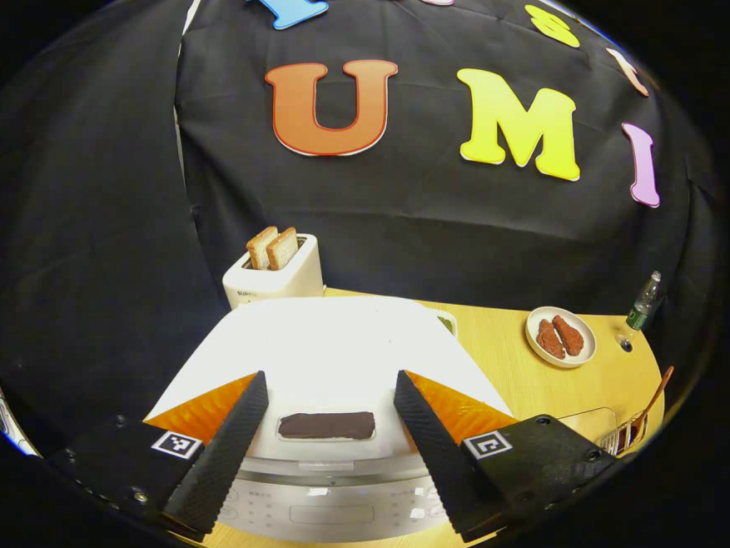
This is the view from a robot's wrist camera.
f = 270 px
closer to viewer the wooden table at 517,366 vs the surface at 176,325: wooden table at 517,366
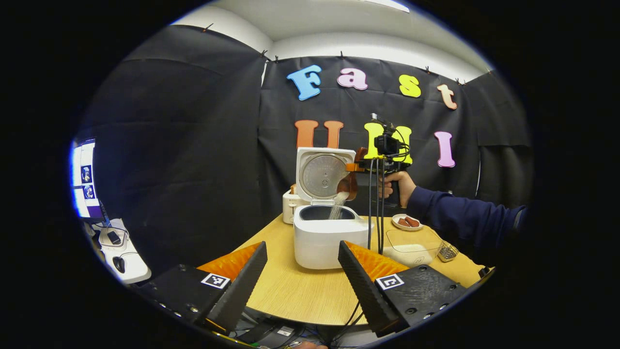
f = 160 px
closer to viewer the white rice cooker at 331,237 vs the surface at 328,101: white rice cooker at 331,237
